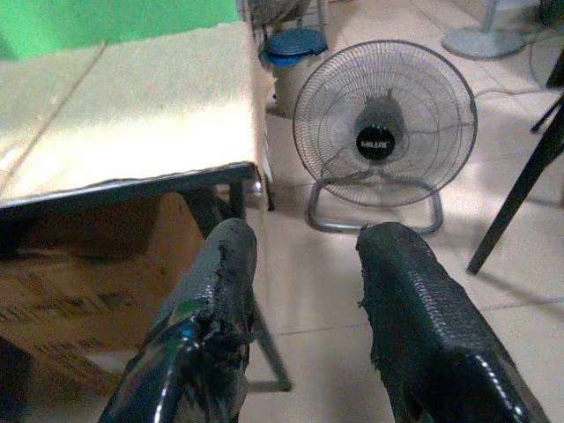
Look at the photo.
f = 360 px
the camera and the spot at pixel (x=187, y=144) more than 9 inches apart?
yes

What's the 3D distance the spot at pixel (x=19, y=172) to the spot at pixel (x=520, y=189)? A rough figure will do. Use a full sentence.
The distance separating the spot at pixel (x=19, y=172) and the spot at pixel (x=520, y=189) is roughly 84 centimeters.

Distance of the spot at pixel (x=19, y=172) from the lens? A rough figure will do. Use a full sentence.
From where the picture was taken, the spot at pixel (x=19, y=172) is about 34 centimeters away.

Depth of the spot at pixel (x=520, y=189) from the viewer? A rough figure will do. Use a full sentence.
The z-distance from the camera to the spot at pixel (x=520, y=189) is 73 centimeters.

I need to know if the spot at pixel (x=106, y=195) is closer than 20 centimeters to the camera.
no

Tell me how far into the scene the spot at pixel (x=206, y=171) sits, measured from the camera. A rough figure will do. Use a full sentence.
In this image, the depth of the spot at pixel (x=206, y=171) is roughly 31 centimeters.

